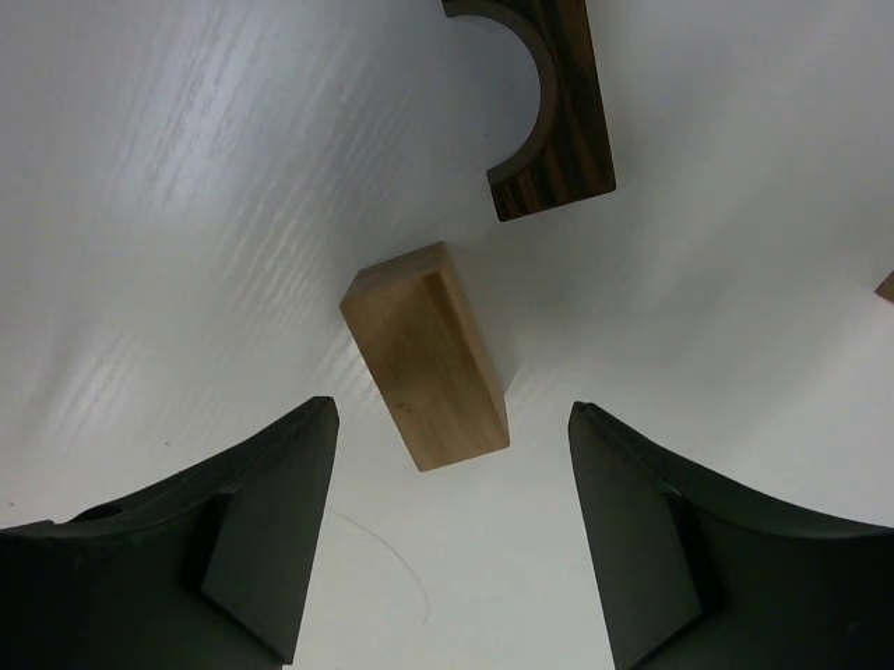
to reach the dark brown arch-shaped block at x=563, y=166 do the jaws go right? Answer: Yes.
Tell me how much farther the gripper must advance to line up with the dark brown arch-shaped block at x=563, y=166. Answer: 3.5 cm.
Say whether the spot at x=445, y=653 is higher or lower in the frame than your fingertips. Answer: Lower.
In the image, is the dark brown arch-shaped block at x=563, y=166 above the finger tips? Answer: Yes.
